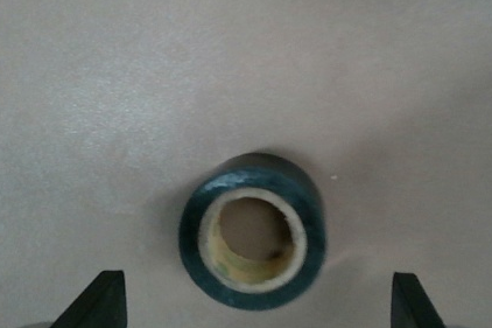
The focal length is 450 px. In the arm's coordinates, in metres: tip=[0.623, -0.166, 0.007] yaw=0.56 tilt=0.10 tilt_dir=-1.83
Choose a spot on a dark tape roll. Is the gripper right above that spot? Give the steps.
Dark tape roll: at (254, 231)
Where the gripper would land: (258, 302)
Offset right in the picture ≈ -0.002 m
Offset up in the picture ≈ 0.024 m
Picture right, in the arm's axes = (cos(yaw), sin(yaw)) = (cos(0.56), sin(0.56)) = (0.847, 0.531)
Picture up, in the arm's axes = (-sin(yaw), cos(yaw)) = (-0.531, 0.847)
Move = offset right × picture right + offset up × picture up = -0.002 × (0.847, 0.531) + 0.024 × (-0.531, 0.847) = (-0.014, 0.019) m
New position = tip + move = (0.623, -0.166) + (-0.014, 0.019) = (0.609, -0.147) m
Length of the move = √((-0.014)² + 0.019²) = 0.024 m
Lined up (within 0.02 m)? 0.024 ≥ 0.02, so no
